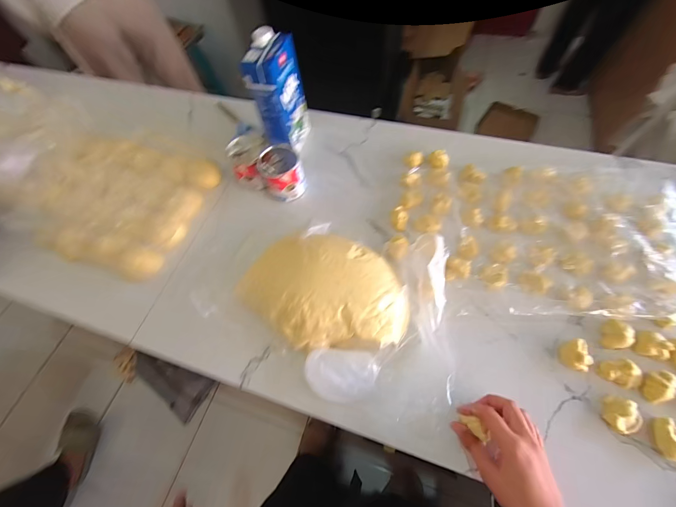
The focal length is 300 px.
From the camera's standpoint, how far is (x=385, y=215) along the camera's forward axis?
1.840 feet

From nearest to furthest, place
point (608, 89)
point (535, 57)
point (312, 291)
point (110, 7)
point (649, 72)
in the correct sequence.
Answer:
point (312, 291) → point (110, 7) → point (649, 72) → point (608, 89) → point (535, 57)

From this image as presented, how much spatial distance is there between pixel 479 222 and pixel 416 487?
0.964 metres

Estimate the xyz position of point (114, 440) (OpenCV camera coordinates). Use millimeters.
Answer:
(-899, 755, 1202)

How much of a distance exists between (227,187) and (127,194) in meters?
0.184

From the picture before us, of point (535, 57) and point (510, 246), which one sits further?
point (535, 57)

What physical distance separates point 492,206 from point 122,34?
1.377 meters

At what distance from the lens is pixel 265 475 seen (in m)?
1.106

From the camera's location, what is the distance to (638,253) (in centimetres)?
45.3

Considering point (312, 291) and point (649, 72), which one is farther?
point (649, 72)

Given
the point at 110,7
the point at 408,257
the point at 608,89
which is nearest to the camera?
the point at 408,257

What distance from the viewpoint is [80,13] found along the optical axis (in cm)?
97.1

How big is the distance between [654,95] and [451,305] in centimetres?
128.5

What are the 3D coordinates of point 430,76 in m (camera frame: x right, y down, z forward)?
(0.523, -0.996, 1.680)

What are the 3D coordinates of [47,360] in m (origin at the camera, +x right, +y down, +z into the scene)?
(-1.263, 0.467, 1.299)

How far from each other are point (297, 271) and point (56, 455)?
129.8 centimetres

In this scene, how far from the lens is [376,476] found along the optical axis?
100.4 cm

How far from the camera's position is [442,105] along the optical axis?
1.617 m

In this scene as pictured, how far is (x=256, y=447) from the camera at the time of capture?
1146 mm

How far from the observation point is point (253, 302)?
1.519 ft

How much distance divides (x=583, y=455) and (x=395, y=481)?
784mm

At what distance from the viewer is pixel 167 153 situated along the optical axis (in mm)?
634
